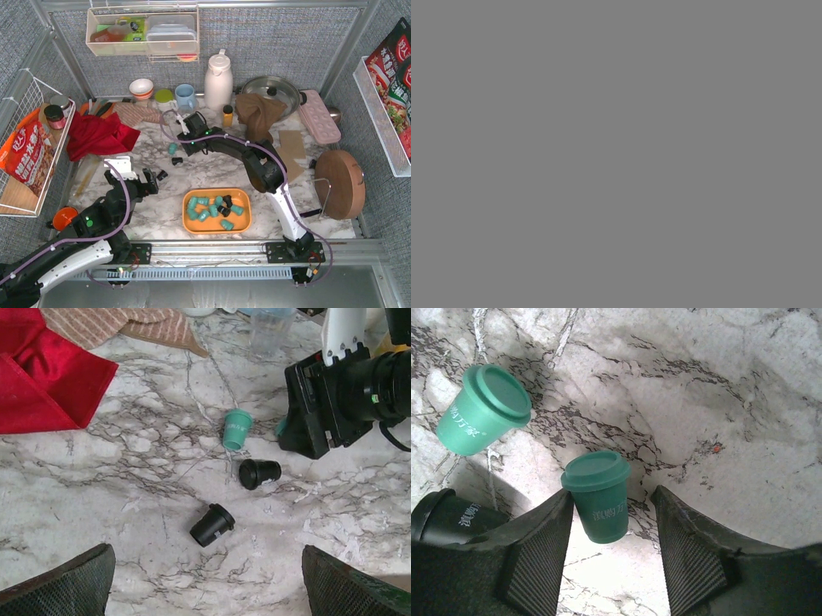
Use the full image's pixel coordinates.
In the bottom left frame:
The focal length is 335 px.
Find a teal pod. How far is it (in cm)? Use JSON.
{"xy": [236, 430], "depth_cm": 39.9}
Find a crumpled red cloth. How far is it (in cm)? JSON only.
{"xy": [6, 373], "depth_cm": 35.9}
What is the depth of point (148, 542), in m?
0.36
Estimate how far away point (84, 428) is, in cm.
40.7
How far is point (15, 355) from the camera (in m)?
0.41
